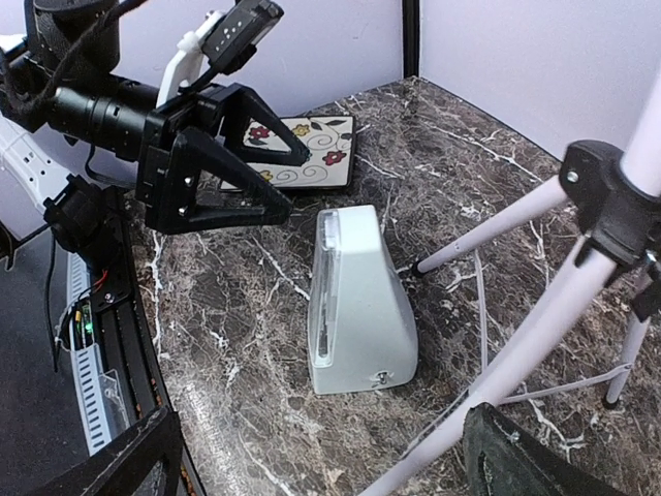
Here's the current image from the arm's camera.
Cutting a taut straight cable from the camera to each object, which object, the metronome at [362, 305] or the tripod leg at [516, 351], gets the longer cable? The metronome.
If the gripper drifted off the tripod leg at [516, 351] and ended up over the metronome at [362, 305], which way did it drift, left or right? Left.
From the camera's view, to sweep the tripod leg at [516, 351] away from the gripper, do you sweep to the left? No.
Moving the tripod leg at [516, 351] and the metronome at [362, 305] only sideways so that one eclipses the other as seen from the camera, which does the eclipsing, the tripod leg at [516, 351] or the metronome at [362, 305]? The tripod leg.
